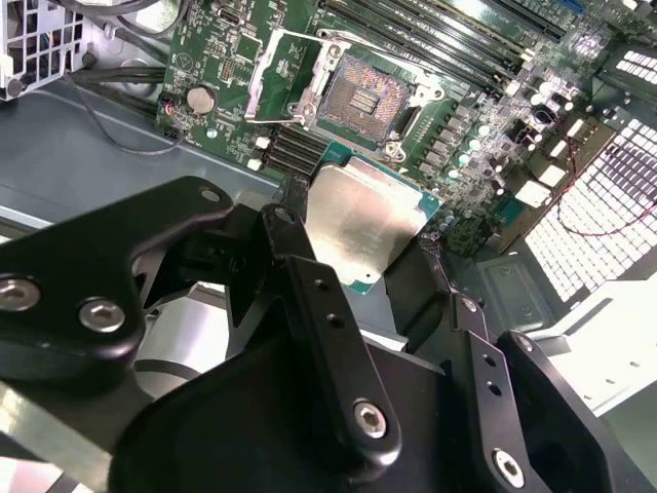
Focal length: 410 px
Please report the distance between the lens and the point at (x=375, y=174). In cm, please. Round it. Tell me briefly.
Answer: The estimated depth of the point at (x=375, y=174) from the camera is 14 centimetres.
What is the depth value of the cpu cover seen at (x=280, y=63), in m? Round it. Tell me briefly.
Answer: The distance from the camera to the cpu cover seen at (x=280, y=63) is 0.29 metres.
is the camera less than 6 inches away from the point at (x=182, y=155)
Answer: No
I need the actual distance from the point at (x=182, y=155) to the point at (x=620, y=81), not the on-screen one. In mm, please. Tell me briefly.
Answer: Measured in 3D, the distance from the point at (x=182, y=155) to the point at (x=620, y=81) is 318 millimetres.
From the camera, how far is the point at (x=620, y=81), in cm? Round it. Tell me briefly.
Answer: Relative to the camera, the point at (x=620, y=81) sits at a depth of 27 centimetres.
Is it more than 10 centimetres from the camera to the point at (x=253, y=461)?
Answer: No
